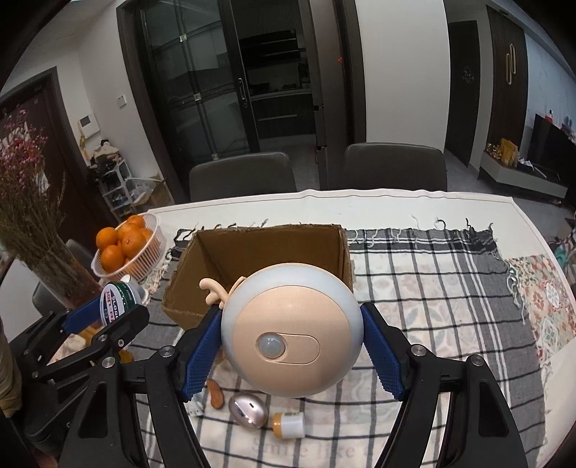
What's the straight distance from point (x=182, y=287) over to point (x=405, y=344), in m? 0.296 m
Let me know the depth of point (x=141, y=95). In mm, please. 1051 mm
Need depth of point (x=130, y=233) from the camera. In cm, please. 44.3 cm
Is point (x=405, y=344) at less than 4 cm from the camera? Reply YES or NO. NO
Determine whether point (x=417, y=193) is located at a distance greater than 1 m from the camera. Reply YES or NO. NO
